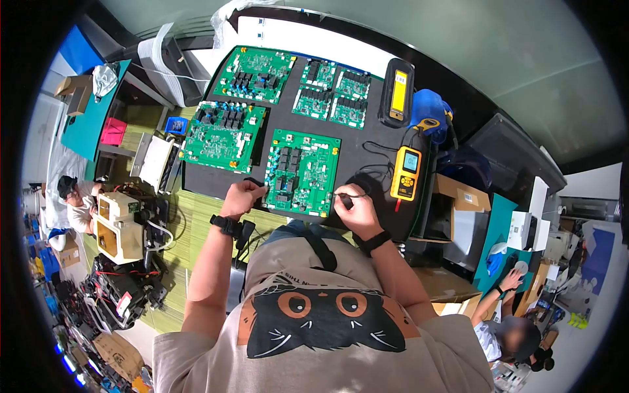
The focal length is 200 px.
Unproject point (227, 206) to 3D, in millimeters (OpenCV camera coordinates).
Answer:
(-215, 14, 391)

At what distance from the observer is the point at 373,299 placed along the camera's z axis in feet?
0.748

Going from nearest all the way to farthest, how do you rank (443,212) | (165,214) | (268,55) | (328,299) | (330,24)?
(328,299)
(268,55)
(330,24)
(443,212)
(165,214)

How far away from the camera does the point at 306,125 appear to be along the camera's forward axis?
1.640 ft

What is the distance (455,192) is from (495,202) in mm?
362

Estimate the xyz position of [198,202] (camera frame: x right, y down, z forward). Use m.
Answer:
(-0.941, 0.021, 1.227)

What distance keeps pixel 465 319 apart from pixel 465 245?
3.110 ft

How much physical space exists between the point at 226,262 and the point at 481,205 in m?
0.967

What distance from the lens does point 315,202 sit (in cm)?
50.3

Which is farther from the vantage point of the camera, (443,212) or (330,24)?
(443,212)

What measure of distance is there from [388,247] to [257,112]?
451 millimetres

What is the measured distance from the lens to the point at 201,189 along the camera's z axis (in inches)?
18.03

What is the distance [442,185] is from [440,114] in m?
0.276

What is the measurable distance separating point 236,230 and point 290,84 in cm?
40.5

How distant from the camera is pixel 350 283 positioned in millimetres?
305

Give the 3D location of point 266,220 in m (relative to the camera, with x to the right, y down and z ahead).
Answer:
(-0.427, 0.147, 1.326)

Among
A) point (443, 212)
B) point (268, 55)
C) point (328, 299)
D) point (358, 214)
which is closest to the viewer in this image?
point (328, 299)

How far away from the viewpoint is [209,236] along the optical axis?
0.346m

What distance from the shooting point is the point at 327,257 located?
361mm

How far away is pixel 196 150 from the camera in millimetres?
414

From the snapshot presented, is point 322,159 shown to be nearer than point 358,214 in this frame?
No

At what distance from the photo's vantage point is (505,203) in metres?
0.752
